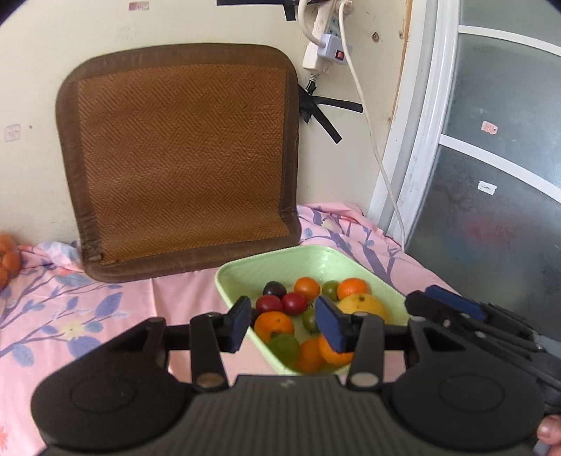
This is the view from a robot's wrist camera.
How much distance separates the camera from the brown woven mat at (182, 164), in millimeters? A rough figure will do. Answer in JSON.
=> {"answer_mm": 357}
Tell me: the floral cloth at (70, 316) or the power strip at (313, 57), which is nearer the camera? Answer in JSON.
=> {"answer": "floral cloth"}
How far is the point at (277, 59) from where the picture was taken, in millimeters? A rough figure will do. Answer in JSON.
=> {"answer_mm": 341}
